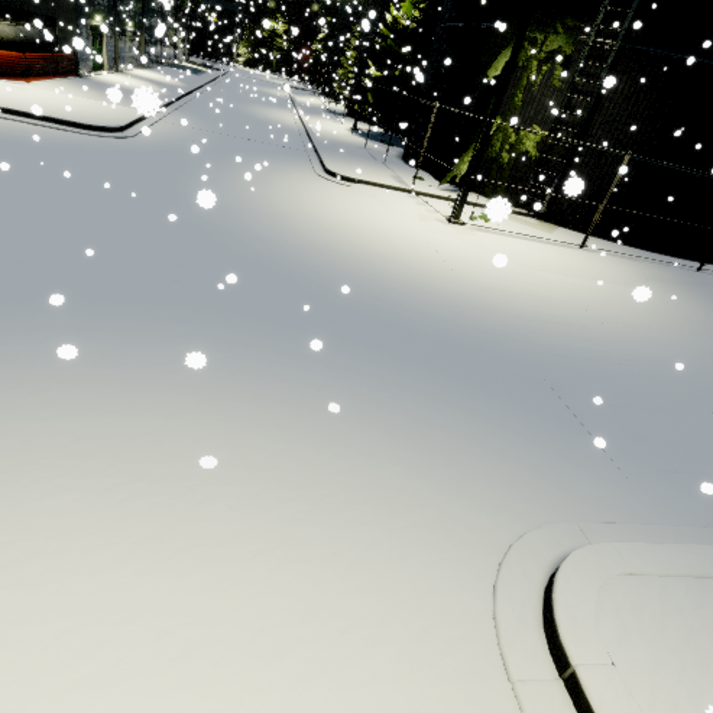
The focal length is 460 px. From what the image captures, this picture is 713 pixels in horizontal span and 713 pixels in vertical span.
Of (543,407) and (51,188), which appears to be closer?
(543,407)

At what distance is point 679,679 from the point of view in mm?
3605

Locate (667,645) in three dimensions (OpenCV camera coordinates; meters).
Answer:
(2.44, 2.28, 3.82)

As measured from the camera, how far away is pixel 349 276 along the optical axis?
955 cm

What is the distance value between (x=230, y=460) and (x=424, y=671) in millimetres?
2463

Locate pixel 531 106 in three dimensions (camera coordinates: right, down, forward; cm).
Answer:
(660, -952, 1798)

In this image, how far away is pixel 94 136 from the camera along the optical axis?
14678 mm

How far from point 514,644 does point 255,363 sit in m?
4.15

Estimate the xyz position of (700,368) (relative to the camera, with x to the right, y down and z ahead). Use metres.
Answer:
(6.96, 0.23, 9.83)

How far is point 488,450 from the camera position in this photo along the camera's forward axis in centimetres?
580

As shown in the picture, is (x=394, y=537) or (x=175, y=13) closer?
(x=394, y=537)

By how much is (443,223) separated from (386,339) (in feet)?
28.4

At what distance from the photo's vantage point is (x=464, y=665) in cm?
352

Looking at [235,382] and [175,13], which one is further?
[175,13]

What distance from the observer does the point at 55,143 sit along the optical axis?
42.4ft

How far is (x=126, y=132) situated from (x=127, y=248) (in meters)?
10.6

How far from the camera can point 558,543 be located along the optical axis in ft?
15.5

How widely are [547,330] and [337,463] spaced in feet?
21.0

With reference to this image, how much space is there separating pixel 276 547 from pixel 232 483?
2.59 feet

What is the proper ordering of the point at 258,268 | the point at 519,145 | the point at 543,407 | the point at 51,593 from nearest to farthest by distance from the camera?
the point at 51,593 < the point at 543,407 < the point at 258,268 < the point at 519,145

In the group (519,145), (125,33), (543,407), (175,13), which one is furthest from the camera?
(175,13)

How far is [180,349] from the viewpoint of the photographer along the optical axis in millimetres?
5983

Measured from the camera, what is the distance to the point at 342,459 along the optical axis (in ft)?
16.5
